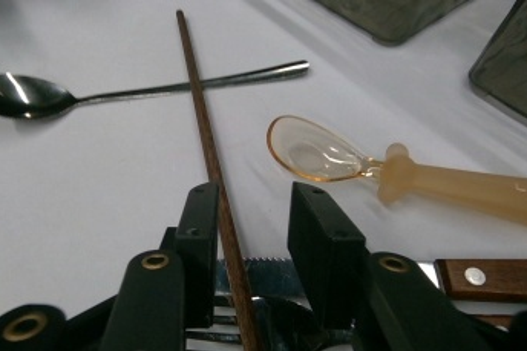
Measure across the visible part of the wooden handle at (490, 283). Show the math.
True size ~ 1.4 cm
Edges: (490, 259), (490, 301)
Size in the image = 301 - 259 = 42 px
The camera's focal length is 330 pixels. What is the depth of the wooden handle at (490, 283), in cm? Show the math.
Distance = focal length * true size / size in the image = 330 * 1.4 / 42 = 11.0 cm
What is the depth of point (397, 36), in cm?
17.5
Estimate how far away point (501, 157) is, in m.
0.140
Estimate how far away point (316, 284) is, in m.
0.076
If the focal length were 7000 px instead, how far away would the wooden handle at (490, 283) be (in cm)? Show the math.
Distance = focal length * true size / size in the image = 7000 * 1.4 / 42 = 233.3 cm
